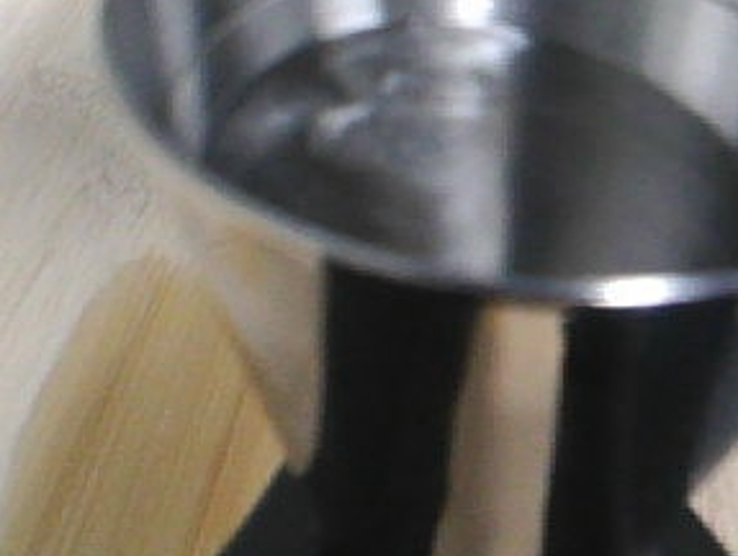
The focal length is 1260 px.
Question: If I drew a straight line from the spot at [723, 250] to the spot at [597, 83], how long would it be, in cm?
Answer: approx 1.8 centimetres

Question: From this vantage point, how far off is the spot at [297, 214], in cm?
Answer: Estimated at 9.6 centimetres.

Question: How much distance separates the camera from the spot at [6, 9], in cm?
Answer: It's 27.0 centimetres away.

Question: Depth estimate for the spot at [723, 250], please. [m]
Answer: Approximately 0.100 metres.

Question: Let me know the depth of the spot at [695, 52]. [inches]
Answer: 4.0 inches, roughly.

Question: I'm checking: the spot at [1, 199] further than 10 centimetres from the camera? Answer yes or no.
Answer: Yes

